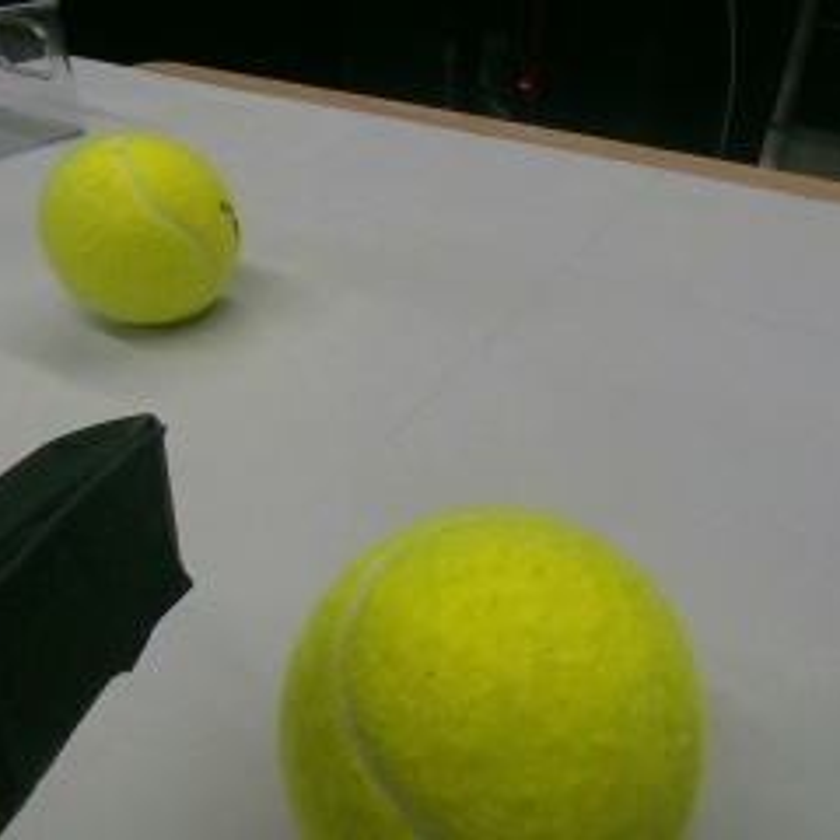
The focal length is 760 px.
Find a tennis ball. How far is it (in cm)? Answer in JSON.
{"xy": [495, 715], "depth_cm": 9.2}
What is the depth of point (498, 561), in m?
0.105
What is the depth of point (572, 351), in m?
0.275
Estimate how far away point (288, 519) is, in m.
0.203
